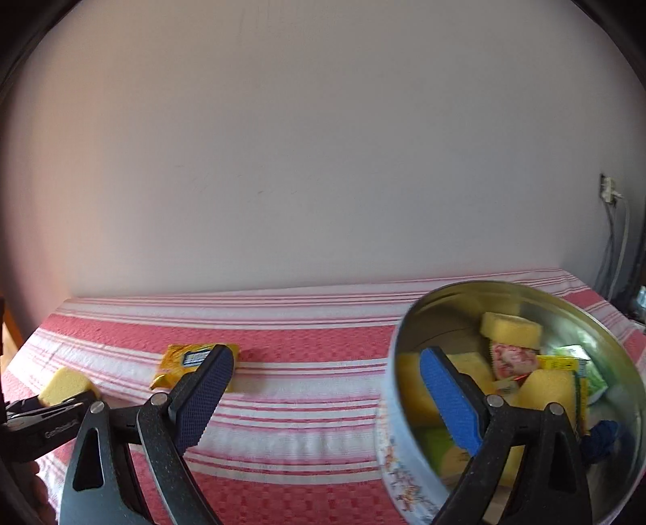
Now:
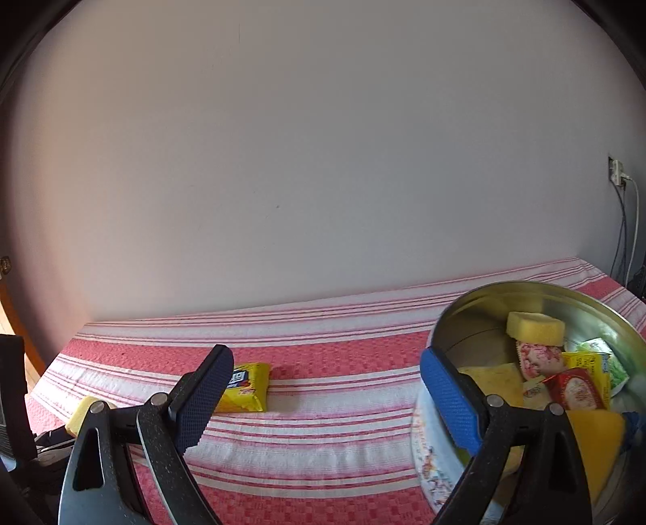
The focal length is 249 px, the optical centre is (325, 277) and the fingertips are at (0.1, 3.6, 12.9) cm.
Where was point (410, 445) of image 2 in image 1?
[373, 436]
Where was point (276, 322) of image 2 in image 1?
[249, 307]
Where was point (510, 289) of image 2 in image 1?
[488, 289]
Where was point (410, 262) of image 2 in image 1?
[386, 256]
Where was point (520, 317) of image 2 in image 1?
[496, 317]
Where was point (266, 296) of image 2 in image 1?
[241, 280]
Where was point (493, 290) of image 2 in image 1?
[469, 288]
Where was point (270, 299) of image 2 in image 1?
[243, 283]
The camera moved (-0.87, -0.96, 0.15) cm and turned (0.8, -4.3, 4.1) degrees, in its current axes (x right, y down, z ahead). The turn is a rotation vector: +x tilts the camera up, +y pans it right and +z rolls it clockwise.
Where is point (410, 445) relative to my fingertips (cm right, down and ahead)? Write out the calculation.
Match in image 1: (373, 436)
Lens distortion: too large to triangulate
Estimated depth ~ 14.8 cm
Right of the camera ~ 6.4 cm
Down from the camera ~ 12.7 cm
Offset = (right, down, depth) - fingertips = (6.4, 12.7, 14.8) - (0.1, 3.6, 12.9) = (6.3, 9.1, 1.9) cm
Between the fingers? no
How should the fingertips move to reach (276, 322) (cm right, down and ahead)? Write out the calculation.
Match in image 1: (249, 307)
Lens distortion: small
Corrected for the turn = (249, 307) rotated by (-0.8, 4.3, -4.1) degrees = (271, 315)
Shift in y = 315 - 322 = -7 px, too small to triangulate
Estimated depth ~ 31.4 cm
Right of the camera ~ -6.3 cm
Down from the camera ~ 5.9 cm
Offset = (right, down, depth) - fingertips = (-6.3, 5.9, 31.4) - (0.1, 3.6, 12.9) = (-6.4, 2.3, 18.5) cm
Between the fingers? no
